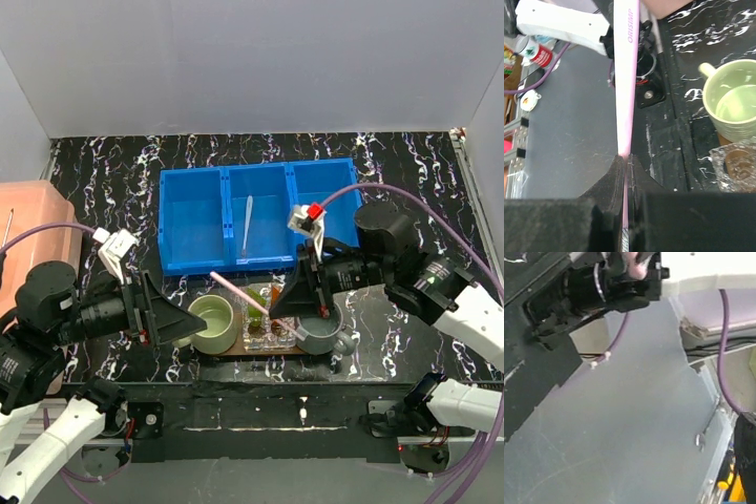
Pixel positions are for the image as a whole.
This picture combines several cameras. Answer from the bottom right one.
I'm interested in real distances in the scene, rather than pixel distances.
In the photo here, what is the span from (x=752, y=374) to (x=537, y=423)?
3.27 m

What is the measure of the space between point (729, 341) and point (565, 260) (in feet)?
1.28

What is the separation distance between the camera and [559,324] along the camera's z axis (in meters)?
0.60

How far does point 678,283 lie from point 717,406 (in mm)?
516

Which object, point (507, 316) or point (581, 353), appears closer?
point (507, 316)

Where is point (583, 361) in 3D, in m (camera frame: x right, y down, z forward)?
(-0.066, -0.023, 0.652)

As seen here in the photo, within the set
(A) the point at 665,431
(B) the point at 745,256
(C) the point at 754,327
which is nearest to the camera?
(B) the point at 745,256

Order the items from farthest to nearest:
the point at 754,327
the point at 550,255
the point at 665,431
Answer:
the point at 754,327 → the point at 665,431 → the point at 550,255

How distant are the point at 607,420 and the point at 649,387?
0.436 feet

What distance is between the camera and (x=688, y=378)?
91.8 centimetres

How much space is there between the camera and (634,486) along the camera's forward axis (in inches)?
28.23

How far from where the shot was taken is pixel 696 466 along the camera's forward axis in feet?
2.93

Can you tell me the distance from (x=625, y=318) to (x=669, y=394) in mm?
175

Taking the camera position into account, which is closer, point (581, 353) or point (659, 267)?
point (659, 267)

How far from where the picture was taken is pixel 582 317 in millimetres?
628

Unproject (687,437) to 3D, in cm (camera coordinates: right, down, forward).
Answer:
(10.5, 10.9, 88.1)

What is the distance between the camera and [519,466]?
52.7cm

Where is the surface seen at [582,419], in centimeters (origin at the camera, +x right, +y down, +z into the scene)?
(-6.5, 5.5, 63.2)

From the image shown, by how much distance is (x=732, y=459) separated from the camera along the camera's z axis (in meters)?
1.02

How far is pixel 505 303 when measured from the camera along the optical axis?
0.54 metres

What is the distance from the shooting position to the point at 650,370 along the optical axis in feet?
2.62

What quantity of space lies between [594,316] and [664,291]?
13.0cm
